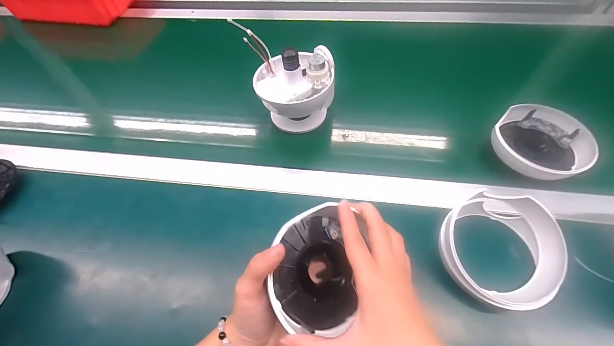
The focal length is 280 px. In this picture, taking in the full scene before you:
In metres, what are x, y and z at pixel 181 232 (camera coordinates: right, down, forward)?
(-0.164, 0.078, 0.360)

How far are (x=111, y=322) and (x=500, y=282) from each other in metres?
0.437

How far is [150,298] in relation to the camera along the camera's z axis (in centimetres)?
31.7

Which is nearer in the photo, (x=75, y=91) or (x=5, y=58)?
(x=5, y=58)

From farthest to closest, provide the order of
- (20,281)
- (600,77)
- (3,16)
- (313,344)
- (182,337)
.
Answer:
(3,16)
(600,77)
(20,281)
(182,337)
(313,344)

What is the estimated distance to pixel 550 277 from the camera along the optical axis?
28.0 cm

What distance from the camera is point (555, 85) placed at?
2.269 ft

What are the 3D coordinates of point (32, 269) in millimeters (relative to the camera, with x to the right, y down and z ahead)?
(-345, 122, 347)

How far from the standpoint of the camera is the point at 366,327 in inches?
8.03

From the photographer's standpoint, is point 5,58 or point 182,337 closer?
point 182,337

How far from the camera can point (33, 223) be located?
0.377 meters

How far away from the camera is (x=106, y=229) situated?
1.191ft

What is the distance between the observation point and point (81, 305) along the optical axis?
32.0 centimetres

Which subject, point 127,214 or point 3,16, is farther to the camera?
point 3,16

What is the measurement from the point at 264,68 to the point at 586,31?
706 millimetres

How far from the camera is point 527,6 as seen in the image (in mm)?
642

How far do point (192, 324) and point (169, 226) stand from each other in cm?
12.7

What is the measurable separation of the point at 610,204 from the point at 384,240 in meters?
0.300

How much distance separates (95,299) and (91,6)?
2.067ft

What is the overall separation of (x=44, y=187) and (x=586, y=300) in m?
0.693

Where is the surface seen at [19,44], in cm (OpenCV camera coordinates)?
(-85.4, -38.1, 82.1)

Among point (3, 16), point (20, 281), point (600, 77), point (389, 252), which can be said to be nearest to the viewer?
point (389, 252)

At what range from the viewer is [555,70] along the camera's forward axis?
68.3 cm
